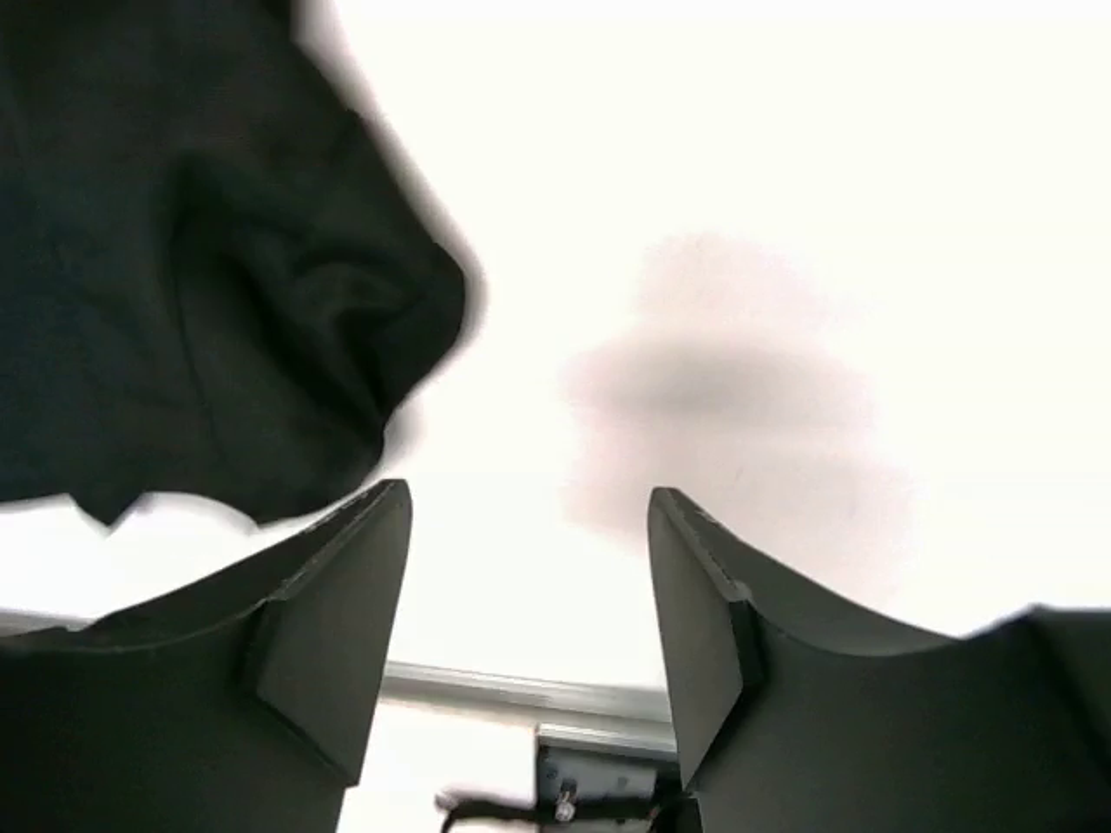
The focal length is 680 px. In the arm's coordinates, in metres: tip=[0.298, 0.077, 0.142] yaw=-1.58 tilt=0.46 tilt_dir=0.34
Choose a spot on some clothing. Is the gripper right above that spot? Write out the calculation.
Clothing: pixel (230, 294)
Spot straight below the gripper: (596, 324)
Gap right in the picture ≈ -0.145 m
Gap up in the picture ≈ 0.009 m
Picture right, in the arm's axes = (cos(yaw), sin(yaw)) = (cos(-1.58), sin(-1.58)) = (-0.009, -1.000)
Picture up, in the arm's axes = (-sin(yaw), cos(yaw)) = (1.000, -0.009)
Move = gap right × picture right + gap up × picture up = -0.145 × (-0.009, -1.000) + 0.009 × (1.000, -0.009) = (0.010, 0.145) m
Target = tip + move = (0.298, 0.077) + (0.010, 0.145) = (0.308, 0.222) m
Length of the move = √(0.010² + 0.145²) = 0.145 m
Lined up (within 0.02 m)? 0.145 ≥ 0.02, so no
